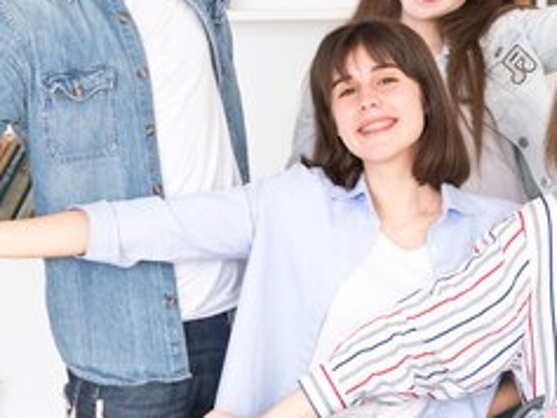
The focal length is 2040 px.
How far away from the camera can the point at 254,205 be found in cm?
307

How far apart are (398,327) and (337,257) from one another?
23 centimetres

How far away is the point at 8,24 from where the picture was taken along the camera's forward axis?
10.0ft

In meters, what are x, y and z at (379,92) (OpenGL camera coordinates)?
(0.15, 0.17, -3.02)

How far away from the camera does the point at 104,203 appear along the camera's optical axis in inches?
120

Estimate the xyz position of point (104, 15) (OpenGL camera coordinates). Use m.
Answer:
(-0.26, 0.29, -3.11)

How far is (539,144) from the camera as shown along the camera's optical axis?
327cm

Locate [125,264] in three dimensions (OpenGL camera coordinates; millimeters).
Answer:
(-224, -81, -3039)

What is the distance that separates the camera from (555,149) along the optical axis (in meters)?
2.98

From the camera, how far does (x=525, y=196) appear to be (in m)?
3.32

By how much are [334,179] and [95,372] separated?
462 millimetres

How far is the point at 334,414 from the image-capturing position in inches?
116

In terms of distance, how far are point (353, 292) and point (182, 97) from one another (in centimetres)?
42

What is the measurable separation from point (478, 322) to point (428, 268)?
0.63 feet

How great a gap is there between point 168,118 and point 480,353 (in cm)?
63

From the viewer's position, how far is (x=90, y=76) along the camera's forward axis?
308cm

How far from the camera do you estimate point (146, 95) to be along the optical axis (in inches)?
123

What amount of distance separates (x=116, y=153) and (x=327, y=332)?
422 millimetres
